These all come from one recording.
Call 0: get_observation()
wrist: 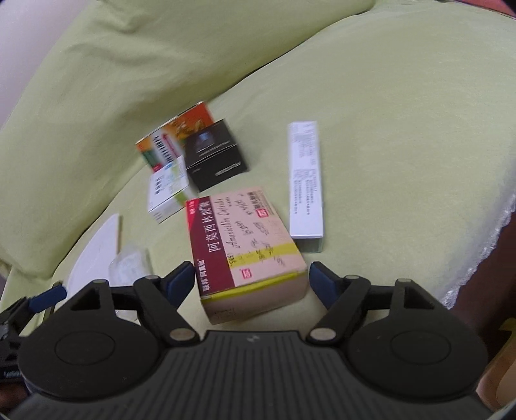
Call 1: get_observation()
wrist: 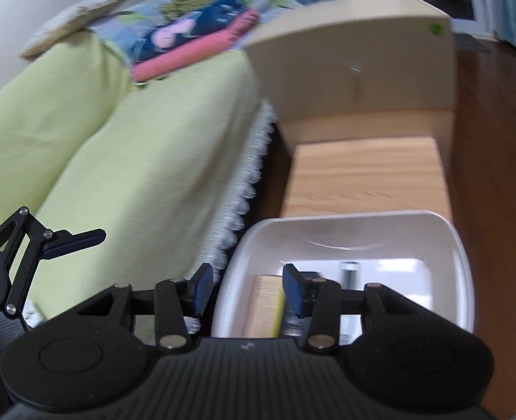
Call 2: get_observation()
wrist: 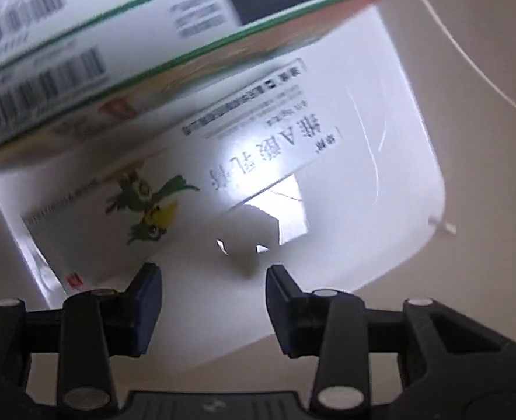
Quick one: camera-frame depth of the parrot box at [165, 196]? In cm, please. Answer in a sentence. It's roughly 18.5 cm from the lens.
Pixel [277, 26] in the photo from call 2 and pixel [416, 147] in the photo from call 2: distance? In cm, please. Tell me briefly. Just about 12.9 cm.
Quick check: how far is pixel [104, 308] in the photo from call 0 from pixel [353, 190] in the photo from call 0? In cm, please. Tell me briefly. Around 20.5 cm.
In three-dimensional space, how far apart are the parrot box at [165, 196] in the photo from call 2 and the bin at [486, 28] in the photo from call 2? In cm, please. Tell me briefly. Roughly 15.2 cm in a straight line.
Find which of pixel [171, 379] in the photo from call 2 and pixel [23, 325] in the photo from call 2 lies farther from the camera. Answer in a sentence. Pixel [171, 379] in the photo from call 2 is further.
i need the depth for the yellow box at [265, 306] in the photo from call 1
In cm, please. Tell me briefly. About 31.7 cm.
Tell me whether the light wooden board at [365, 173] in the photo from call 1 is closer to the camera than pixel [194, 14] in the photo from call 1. Yes
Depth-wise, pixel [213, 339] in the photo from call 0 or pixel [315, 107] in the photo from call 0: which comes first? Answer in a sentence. Pixel [213, 339] in the photo from call 0 is closest.
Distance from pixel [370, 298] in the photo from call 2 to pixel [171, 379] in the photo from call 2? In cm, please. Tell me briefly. Close to 10.3 cm.
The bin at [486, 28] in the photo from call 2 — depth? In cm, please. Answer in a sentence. The camera is 14.3 cm from the bin at [486, 28] in the photo from call 2.
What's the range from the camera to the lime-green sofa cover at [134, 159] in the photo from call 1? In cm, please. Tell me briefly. Maybe 42.4 cm.
